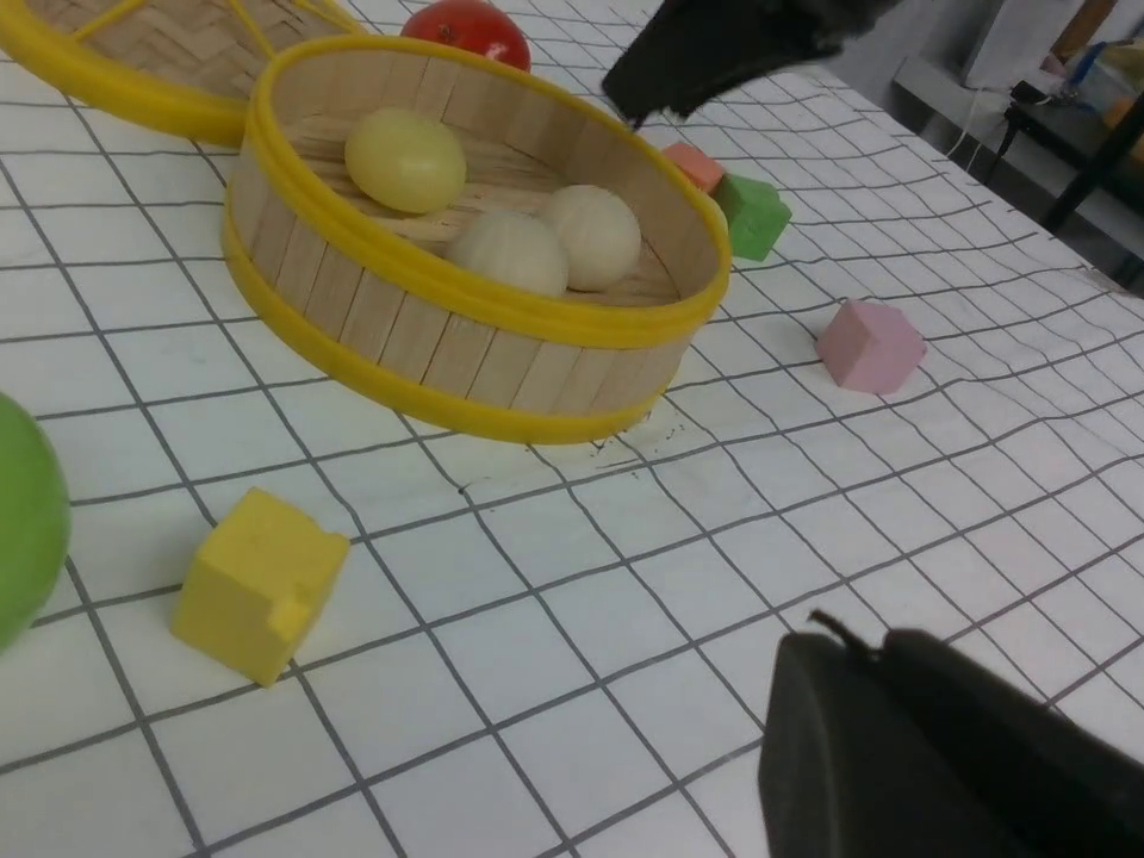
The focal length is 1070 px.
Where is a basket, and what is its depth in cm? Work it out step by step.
Position in the image: (513, 365)
Edge pixels: (239, 156), (694, 331)
Apparent span = √((694 − 239)² + (331 − 156)²) = 487 px
Actual span ≈ 19.6 cm
Depth = focal length × actual span / apparent span = 1070 × 19.6 / 487 = 43.1 cm
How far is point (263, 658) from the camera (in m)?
0.303
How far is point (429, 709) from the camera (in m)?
0.324
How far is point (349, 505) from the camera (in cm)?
37.5
